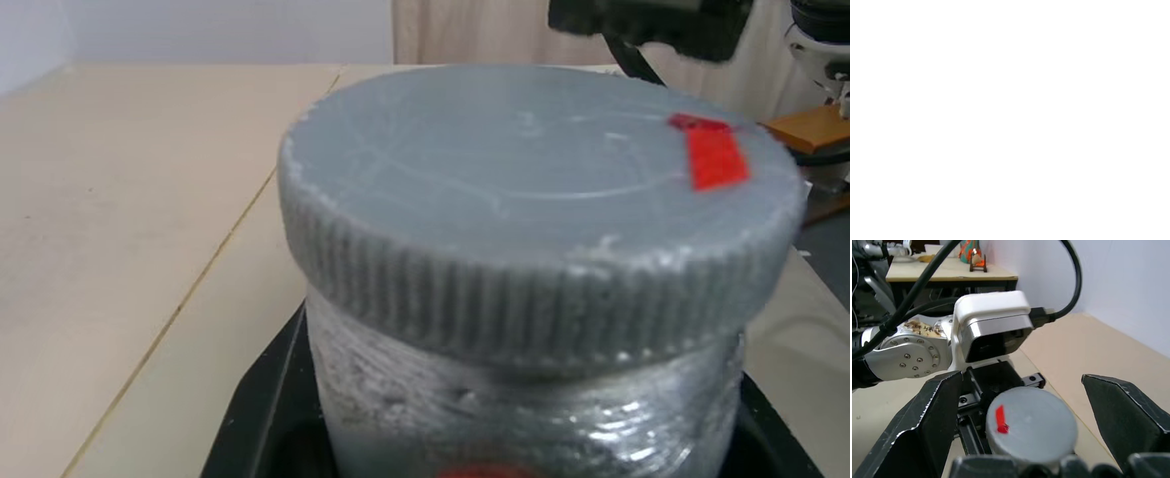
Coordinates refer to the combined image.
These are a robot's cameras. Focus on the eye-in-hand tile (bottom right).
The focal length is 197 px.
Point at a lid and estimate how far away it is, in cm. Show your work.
Position in the image: (1031, 424)
Edge pixels: (986, 415), (1077, 438)
Span in the image = sqrt((1077 - 986)**2 + (438 - 415)**2) = 94 px
Physical span ~ 4.9 cm
Depth = focal length * physical span / span in the image = 197 * 4.9 / 94 = 10.3 cm
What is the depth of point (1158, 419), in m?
0.060
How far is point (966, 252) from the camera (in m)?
1.300
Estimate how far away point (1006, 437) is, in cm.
9.7
